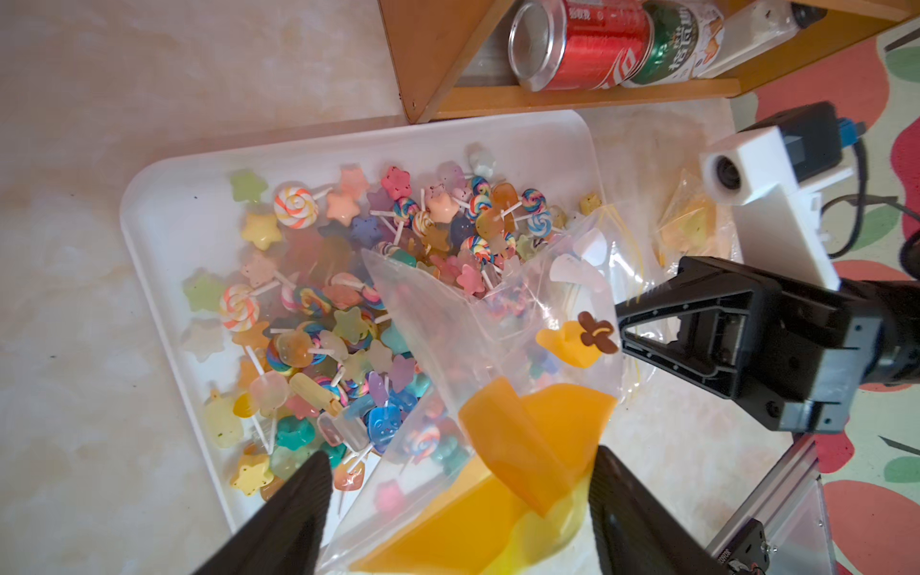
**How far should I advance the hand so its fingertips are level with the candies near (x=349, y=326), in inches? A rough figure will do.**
4 inches

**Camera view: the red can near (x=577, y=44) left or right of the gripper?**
right

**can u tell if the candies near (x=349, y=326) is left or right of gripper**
left

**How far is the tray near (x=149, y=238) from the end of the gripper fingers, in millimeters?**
220 millimeters

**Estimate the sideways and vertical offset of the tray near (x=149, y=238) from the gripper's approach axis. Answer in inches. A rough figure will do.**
left by 7 inches, up by 1 inch

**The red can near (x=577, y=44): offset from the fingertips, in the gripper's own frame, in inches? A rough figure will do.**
right by 4 inches, up by 5 inches, forward by 9 inches

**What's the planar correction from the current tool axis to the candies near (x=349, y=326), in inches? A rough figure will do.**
left by 3 inches, down by 1 inch

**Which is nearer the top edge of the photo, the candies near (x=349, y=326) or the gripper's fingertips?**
the candies near (x=349, y=326)

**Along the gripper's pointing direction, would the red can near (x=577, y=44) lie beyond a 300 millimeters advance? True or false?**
false

